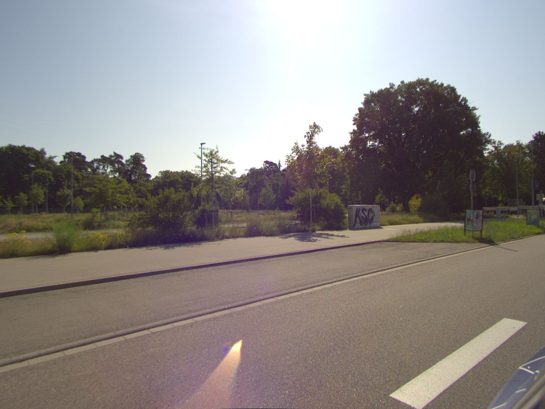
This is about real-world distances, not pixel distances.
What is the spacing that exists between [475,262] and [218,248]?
7.43 metres

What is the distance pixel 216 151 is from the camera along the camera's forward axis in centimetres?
1628

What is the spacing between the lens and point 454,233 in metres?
15.1

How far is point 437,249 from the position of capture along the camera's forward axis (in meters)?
11.5

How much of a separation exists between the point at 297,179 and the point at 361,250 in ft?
35.2

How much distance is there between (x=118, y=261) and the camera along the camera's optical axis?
851 cm

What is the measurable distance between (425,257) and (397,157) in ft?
134

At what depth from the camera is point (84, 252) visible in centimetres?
1066

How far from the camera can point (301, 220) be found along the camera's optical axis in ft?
70.7

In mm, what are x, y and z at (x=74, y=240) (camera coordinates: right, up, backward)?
(-6325, -1100, -10523)

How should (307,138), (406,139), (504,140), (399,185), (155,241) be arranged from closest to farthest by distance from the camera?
1. (155,241)
2. (307,138)
3. (399,185)
4. (406,139)
5. (504,140)

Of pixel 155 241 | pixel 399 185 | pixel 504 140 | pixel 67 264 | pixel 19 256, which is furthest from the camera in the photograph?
pixel 504 140

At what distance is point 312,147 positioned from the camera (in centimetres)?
2086

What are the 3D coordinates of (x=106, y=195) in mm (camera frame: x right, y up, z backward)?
(-14564, 784, -29023)

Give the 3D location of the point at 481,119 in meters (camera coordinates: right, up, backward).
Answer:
(26.91, 10.62, -44.72)

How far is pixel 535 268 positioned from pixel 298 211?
15073mm

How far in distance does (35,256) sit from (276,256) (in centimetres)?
709

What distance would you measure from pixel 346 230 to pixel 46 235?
13.9 metres

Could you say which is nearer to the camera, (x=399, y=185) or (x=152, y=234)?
(x=152, y=234)

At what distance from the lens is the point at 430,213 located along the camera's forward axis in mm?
30408

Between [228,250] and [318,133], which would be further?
[318,133]

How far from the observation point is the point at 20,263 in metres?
8.46

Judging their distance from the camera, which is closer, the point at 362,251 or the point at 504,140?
the point at 362,251
